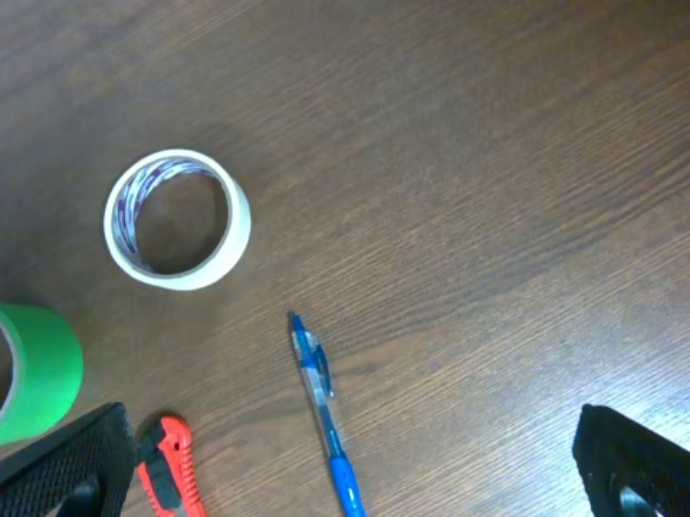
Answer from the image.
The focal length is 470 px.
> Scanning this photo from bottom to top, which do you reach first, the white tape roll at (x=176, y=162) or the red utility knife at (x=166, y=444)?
the red utility knife
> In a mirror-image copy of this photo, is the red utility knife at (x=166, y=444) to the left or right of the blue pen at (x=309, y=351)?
right
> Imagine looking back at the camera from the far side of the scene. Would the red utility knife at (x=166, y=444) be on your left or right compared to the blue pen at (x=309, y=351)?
right
